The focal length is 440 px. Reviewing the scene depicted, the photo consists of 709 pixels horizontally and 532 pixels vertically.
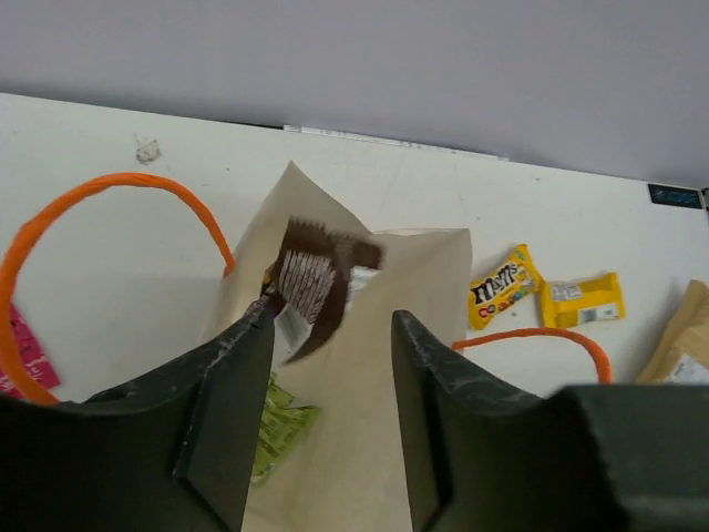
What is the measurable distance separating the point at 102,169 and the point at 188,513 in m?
0.470

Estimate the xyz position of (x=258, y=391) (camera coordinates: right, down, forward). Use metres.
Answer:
(-0.026, 0.036, 0.129)

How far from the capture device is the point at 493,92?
1.587ft

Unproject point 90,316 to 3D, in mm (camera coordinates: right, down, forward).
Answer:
(-247, 45, 417)

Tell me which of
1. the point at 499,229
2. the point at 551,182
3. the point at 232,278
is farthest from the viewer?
the point at 551,182

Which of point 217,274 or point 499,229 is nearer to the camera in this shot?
point 217,274

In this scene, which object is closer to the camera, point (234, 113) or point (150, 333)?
point (150, 333)

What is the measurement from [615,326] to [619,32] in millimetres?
364

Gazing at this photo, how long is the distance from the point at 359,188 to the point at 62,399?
1.239 ft

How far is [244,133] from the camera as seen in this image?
51.1cm

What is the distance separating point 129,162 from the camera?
46.7 centimetres

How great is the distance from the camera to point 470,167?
0.587m

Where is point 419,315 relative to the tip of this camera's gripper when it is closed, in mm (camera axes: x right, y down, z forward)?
(48, 10, 108)

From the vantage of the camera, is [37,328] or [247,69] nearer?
[37,328]

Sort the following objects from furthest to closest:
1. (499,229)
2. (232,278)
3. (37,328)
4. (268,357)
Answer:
(499,229) > (37,328) > (232,278) > (268,357)

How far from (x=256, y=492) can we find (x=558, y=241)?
48.9 cm

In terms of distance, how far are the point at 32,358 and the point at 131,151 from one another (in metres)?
0.230

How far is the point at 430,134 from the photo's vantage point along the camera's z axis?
56.4 cm

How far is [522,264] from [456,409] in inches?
20.36

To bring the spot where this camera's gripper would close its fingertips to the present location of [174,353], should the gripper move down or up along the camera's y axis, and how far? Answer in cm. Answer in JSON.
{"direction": "down", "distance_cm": 6.5}

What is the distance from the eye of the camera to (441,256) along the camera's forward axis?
24.7 centimetres

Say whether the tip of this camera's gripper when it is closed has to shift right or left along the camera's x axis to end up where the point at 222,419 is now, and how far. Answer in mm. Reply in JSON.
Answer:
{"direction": "left", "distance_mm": 21}

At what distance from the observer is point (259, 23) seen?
0.391m

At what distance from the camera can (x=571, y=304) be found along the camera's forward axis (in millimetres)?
544

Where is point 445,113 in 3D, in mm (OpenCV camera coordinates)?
(120, -188, 520)

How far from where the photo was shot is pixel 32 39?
39.8 centimetres

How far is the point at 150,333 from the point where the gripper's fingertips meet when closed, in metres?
0.339
